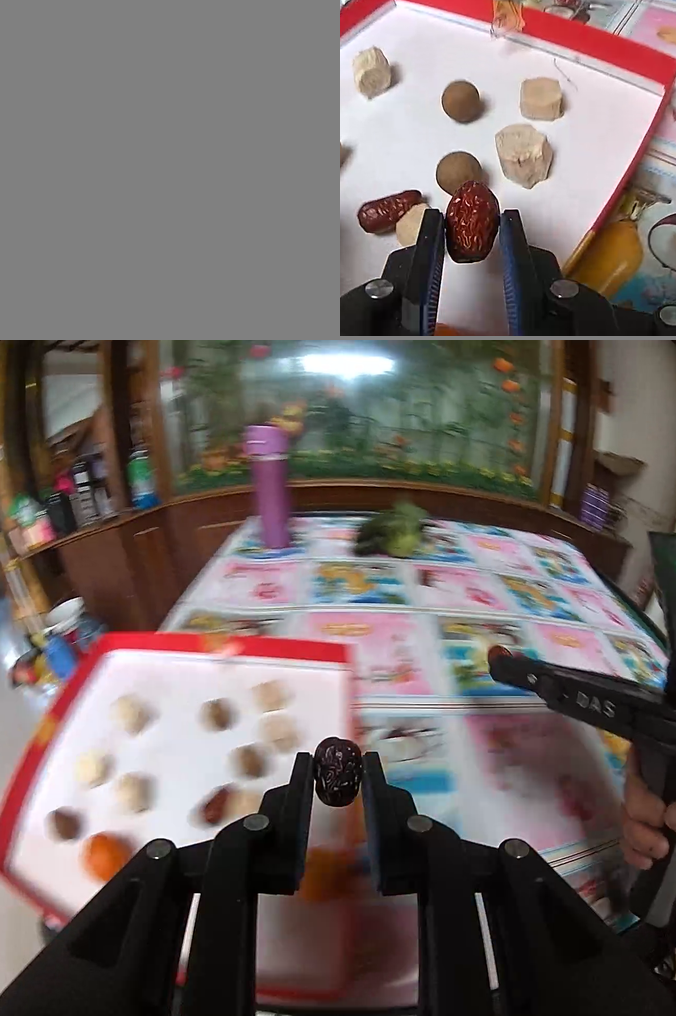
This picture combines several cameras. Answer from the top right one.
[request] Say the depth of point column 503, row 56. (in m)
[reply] 0.234 m
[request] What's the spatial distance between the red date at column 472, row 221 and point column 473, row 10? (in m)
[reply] 0.187 m
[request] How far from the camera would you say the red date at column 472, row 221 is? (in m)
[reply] 0.119 m
